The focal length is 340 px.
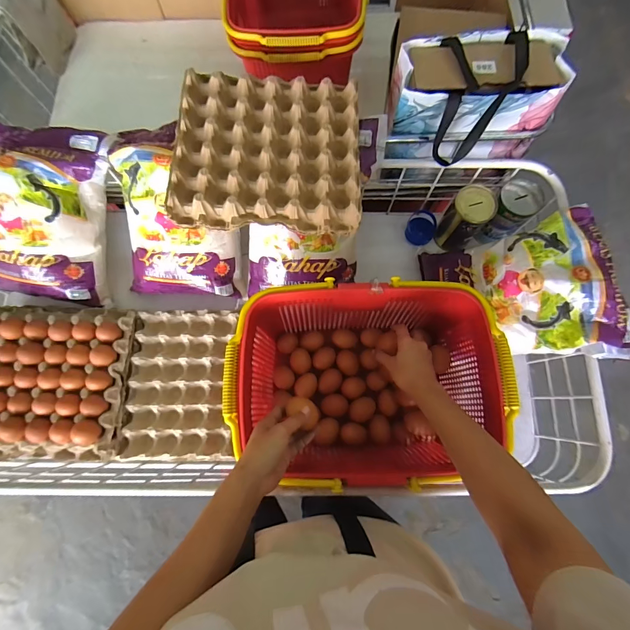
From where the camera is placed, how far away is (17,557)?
1208mm

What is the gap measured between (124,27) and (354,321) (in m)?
1.093

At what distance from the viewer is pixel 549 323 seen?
60.4 cm

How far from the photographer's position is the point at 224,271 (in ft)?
2.361

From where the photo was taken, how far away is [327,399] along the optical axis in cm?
67.2

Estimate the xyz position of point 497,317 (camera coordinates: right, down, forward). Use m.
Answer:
(0.336, 0.004, 0.626)

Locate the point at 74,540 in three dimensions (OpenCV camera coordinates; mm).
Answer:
(-861, 808, 1214)

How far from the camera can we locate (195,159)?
1.934ft

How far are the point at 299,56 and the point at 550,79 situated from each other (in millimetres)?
484

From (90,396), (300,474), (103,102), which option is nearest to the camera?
(300,474)

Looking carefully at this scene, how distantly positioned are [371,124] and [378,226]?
24.4cm

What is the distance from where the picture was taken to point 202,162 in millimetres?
592

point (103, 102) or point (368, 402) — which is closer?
point (368, 402)

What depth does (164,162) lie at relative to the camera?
0.622 m

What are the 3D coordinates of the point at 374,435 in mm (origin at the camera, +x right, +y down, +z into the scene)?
(116, 232, 654)

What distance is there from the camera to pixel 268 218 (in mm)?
562

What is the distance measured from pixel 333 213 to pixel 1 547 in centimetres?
169.1

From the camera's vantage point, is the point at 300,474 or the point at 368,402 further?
the point at 368,402

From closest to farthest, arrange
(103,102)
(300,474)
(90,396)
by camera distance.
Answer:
(300,474), (90,396), (103,102)

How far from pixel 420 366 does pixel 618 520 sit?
140.8 centimetres

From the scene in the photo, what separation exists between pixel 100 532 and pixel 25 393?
86.8 centimetres

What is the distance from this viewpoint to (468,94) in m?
0.613

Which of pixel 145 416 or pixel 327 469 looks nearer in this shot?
pixel 327 469
